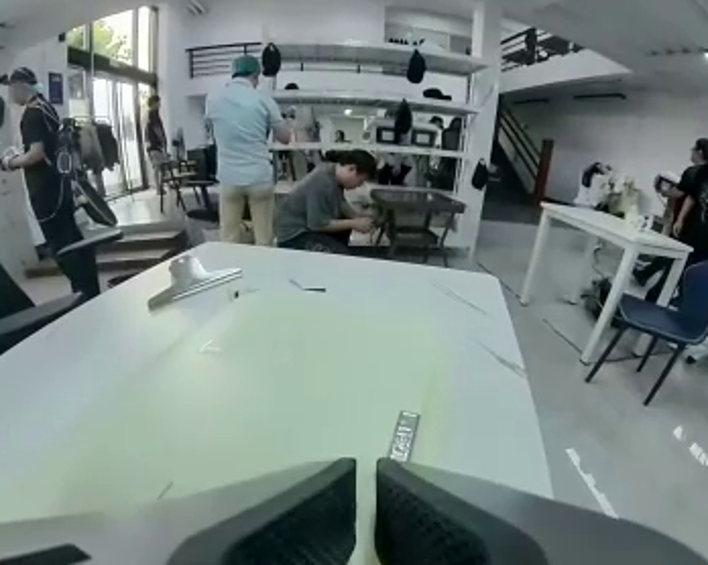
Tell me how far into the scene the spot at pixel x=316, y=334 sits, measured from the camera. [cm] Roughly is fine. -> 39 cm
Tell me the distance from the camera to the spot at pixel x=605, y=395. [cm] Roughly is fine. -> 125 cm
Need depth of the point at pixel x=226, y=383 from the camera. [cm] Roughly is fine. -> 30 cm
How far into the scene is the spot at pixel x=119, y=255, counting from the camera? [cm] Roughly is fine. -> 269 cm
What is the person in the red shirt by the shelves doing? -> The person standing by the shelves is wearing a light blue shirt, not a red one, and is facing the shelves.
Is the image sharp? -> No, it looks soft and somewhat blurry, especially in the background.
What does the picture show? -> A gripper is over a white table with a large metal clip and a few small items on it, in a bright room where several people are standing or sitting.
